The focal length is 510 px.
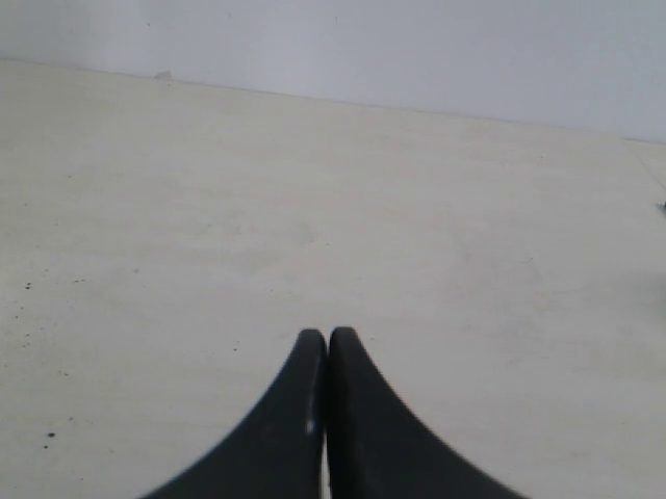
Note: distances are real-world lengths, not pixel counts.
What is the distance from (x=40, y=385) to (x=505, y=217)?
1.334ft

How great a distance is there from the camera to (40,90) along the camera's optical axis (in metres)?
0.613

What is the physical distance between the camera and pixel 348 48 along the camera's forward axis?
0.649 metres

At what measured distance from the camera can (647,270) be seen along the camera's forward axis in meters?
0.458

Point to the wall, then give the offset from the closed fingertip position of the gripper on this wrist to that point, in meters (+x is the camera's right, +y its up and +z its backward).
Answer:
(415, 52), offset (0.106, 0.251, -0.529)

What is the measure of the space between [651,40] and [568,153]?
0.549ft

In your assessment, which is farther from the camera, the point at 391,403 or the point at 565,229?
the point at 565,229

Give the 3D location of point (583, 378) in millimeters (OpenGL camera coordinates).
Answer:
(169, -103, -348)

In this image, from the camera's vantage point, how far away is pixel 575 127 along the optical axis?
0.703 m

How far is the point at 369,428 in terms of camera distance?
76 mm

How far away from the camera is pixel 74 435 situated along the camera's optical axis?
0.275m

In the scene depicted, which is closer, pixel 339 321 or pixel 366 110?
pixel 339 321

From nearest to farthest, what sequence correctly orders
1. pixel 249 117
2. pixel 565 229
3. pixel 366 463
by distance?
pixel 366 463, pixel 565 229, pixel 249 117

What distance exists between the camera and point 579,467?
0.294 metres

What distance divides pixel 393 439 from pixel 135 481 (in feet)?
0.771

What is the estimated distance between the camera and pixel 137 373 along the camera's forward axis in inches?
12.22

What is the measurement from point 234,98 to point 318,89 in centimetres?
11.1

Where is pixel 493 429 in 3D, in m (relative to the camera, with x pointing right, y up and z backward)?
(0.096, -0.121, -0.308)
